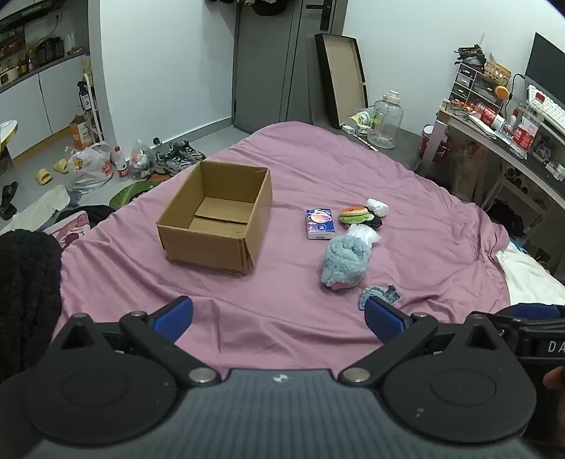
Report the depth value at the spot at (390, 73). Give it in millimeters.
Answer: ~1018 mm
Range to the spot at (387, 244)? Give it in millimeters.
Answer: ~515 mm
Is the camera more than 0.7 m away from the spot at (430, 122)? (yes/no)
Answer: yes
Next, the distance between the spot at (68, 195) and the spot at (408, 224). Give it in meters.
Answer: ~1.688 m
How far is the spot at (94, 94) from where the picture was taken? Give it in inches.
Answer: ~44.9 in
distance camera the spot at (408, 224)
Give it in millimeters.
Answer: ~571 mm
